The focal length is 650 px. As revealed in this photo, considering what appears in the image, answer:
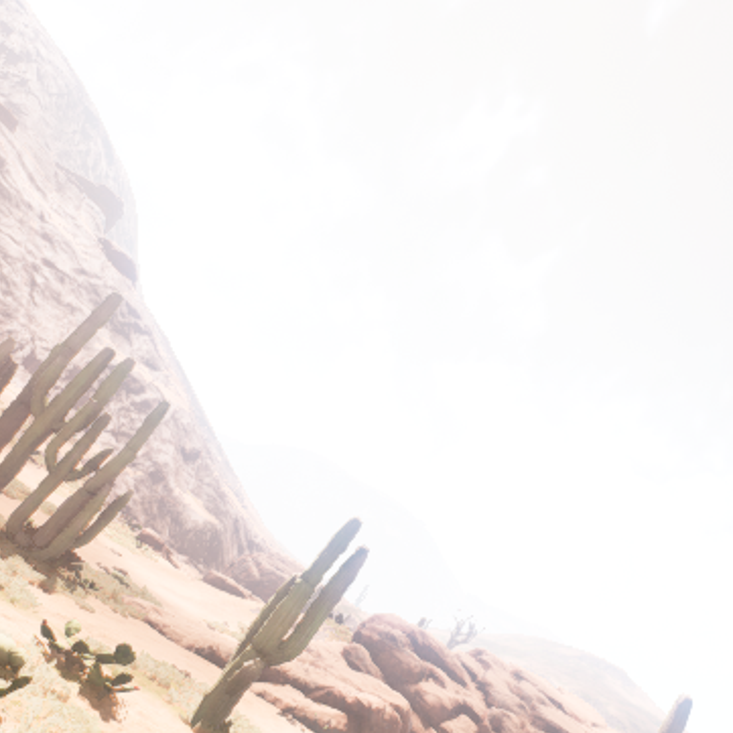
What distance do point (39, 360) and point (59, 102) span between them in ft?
157

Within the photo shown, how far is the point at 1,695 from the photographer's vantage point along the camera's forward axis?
5.05 meters

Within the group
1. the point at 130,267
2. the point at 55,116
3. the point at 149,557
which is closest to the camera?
the point at 149,557

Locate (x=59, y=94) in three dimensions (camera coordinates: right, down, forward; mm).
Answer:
(-33641, -29287, 80203)

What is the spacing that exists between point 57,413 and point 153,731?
922cm

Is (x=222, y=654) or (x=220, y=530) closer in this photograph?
(x=222, y=654)

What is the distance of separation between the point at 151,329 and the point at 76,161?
95.8ft

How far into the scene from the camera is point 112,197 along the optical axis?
7070cm

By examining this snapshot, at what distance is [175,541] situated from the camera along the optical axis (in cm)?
4311

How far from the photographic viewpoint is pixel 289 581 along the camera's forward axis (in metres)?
9.51

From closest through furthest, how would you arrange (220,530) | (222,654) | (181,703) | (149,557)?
(181,703), (222,654), (149,557), (220,530)

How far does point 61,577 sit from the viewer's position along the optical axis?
12292mm

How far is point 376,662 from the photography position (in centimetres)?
2026

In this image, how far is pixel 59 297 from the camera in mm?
49391

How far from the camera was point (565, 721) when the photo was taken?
63.1 feet

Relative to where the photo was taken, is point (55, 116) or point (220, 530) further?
point (55, 116)

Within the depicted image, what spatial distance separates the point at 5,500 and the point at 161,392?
1374 inches

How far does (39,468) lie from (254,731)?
20.4m

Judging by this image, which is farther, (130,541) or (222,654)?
(130,541)

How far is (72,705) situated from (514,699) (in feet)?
57.4

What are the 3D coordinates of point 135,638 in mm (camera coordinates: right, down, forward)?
(-4062, 4870, 11250)

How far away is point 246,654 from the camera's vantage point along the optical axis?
8.62m

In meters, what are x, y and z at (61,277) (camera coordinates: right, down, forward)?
(-22.04, -6.00, 50.82)
